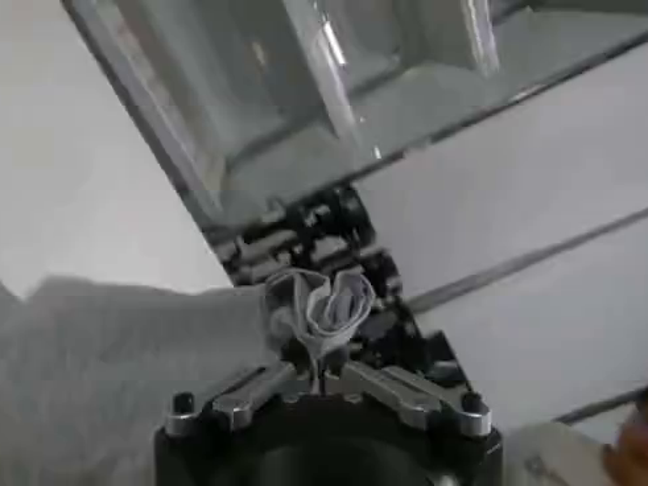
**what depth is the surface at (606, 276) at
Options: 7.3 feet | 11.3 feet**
7.3 feet

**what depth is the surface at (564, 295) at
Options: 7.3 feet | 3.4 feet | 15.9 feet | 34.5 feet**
7.3 feet

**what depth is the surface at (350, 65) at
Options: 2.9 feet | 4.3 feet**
4.3 feet

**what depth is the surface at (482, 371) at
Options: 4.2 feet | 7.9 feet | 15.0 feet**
7.9 feet

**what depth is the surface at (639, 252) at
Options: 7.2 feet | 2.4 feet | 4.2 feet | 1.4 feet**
7.2 feet

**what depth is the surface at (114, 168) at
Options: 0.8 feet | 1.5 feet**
1.5 feet

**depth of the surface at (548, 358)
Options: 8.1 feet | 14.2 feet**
8.1 feet

